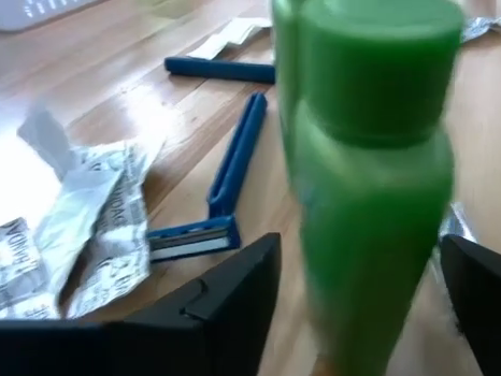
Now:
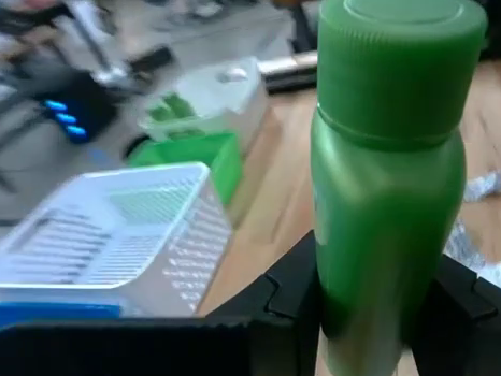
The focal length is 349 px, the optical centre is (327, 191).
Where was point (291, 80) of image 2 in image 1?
out of view
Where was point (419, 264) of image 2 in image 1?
on the gripper
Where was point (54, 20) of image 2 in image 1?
out of view
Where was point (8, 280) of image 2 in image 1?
out of view
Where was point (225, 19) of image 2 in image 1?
out of view
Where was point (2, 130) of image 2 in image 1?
out of view
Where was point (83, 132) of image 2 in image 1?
out of view
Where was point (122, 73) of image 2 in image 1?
out of view
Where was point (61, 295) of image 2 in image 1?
out of view
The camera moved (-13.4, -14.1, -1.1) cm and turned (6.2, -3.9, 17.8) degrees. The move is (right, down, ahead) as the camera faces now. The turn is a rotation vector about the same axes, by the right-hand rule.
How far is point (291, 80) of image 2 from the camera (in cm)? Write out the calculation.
Same point in image 1: out of view, so can't triangulate
Depth by eye ≈ 64.4 cm
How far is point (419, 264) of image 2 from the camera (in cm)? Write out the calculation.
Same point in image 1: it moves with the camera, so can't triangulate
Depth by eye ≈ 6.2 cm
